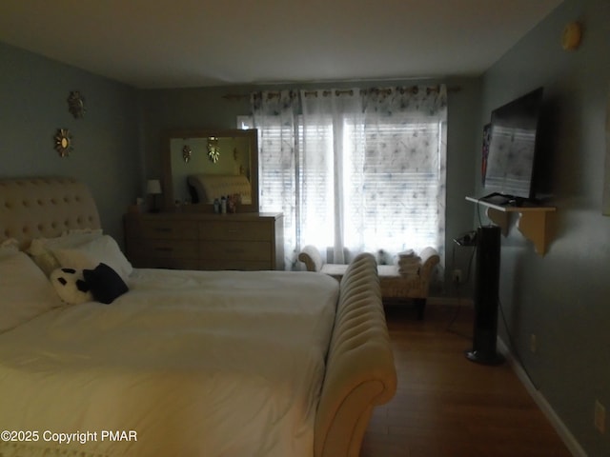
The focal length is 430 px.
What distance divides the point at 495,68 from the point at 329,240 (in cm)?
225

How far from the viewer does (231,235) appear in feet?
13.7

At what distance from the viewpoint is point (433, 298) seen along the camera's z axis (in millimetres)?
4629

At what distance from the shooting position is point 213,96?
4660 mm

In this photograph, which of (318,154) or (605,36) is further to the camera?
(318,154)

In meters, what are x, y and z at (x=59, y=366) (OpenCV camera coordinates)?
(-1.02, 0.57, 1.78)

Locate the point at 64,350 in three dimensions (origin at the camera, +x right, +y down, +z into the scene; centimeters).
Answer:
(-108, 55, 192)

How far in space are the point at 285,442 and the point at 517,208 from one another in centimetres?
183

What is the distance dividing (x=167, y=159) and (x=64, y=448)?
3532 mm

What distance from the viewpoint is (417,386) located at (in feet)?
9.67

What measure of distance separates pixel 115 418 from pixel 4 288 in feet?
4.01

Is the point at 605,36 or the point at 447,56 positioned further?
the point at 447,56

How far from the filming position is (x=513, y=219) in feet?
10.4

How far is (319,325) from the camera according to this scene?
217cm

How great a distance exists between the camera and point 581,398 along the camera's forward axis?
7.09ft

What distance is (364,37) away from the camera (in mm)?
2947

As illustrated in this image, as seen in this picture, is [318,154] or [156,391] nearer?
[156,391]

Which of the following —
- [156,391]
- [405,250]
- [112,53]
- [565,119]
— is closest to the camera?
[156,391]

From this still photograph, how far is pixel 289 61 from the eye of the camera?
361cm

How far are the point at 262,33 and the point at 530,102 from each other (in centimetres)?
173

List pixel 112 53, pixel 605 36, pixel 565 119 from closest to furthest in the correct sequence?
pixel 605 36, pixel 565 119, pixel 112 53

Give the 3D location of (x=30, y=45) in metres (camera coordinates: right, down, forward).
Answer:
(-1.98, -1.32, 3.10)

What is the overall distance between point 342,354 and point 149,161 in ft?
13.0
